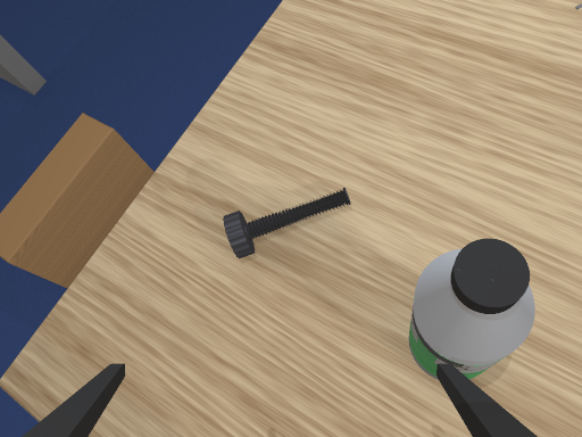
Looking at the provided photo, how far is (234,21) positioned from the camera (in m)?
1.787

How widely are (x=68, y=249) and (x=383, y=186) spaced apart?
4.016 feet

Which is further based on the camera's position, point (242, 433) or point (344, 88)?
point (344, 88)

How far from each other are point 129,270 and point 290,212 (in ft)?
0.519

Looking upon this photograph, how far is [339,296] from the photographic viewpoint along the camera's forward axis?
1.296 ft

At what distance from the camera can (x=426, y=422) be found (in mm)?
348

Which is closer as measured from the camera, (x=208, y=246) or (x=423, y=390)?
(x=423, y=390)

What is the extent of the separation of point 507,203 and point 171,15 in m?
1.765

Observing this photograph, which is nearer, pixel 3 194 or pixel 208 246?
pixel 208 246

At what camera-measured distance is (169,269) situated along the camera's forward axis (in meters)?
0.434

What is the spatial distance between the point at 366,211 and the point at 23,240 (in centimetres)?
113.2

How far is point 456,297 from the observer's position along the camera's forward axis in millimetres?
224

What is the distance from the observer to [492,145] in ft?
1.379

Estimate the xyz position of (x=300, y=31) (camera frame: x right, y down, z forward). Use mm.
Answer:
(10, -195, 512)

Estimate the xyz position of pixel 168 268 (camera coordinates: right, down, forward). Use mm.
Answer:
(-108, 44, 434)

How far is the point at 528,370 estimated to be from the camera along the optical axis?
1.142 ft

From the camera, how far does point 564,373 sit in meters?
0.343
